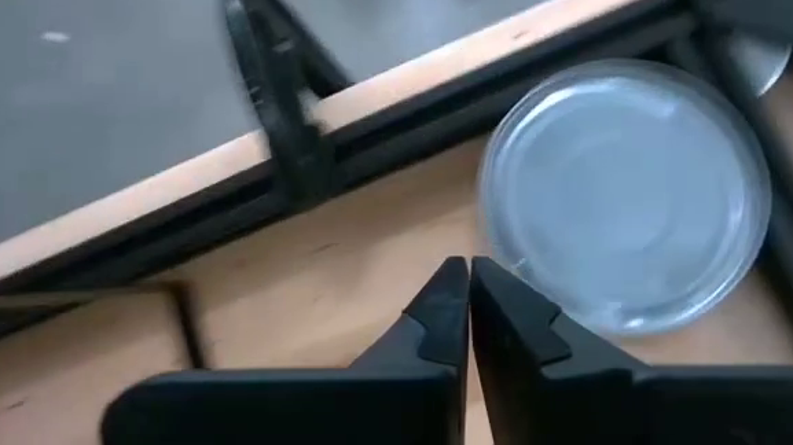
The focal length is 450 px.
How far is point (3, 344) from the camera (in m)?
0.205
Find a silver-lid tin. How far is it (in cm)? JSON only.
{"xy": [626, 194], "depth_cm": 14.8}
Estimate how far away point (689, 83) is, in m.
0.160
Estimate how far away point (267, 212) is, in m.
0.185
